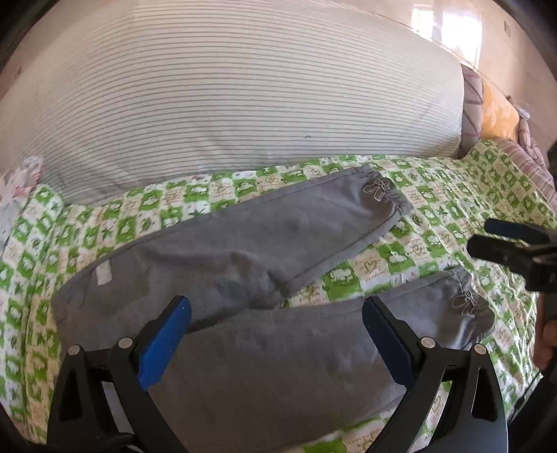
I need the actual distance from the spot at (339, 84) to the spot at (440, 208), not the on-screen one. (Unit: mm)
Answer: 272 mm.
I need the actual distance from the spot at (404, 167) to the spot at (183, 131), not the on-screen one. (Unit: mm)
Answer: 395 mm.
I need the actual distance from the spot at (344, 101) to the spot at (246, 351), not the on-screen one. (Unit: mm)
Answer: 406 mm.
